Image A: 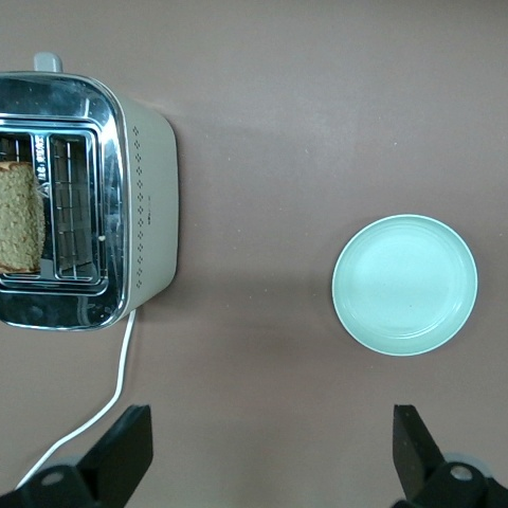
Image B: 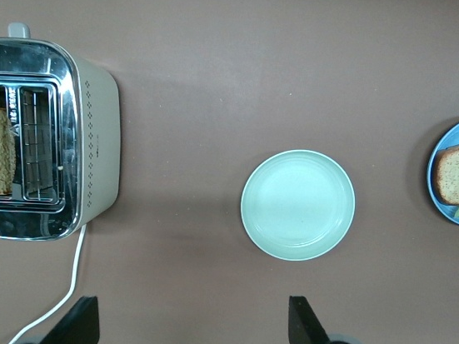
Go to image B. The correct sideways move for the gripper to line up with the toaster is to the left.
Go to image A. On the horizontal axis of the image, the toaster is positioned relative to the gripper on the left.
